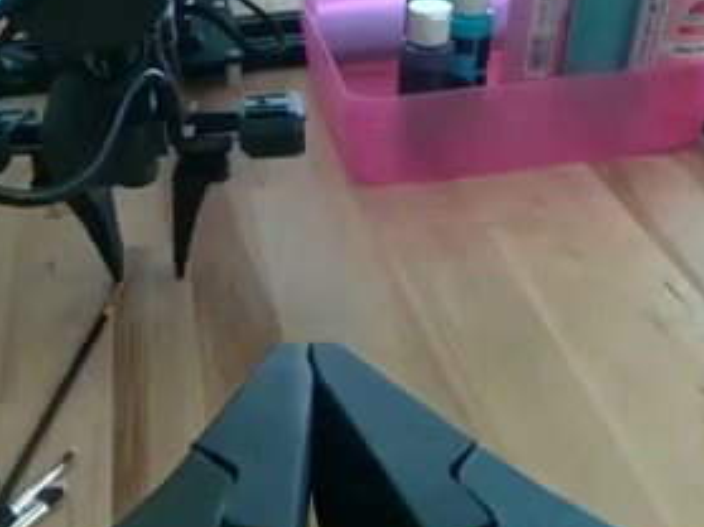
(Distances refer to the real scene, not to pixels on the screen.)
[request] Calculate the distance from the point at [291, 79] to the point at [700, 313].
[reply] 13.7 inches
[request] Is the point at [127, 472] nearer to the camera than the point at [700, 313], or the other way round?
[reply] the point at [127, 472]
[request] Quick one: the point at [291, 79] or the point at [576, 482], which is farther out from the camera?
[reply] the point at [291, 79]
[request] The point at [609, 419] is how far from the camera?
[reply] 15.4 inches
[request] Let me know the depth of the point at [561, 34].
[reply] 23.3 inches
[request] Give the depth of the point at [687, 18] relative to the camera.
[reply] 20.2 inches
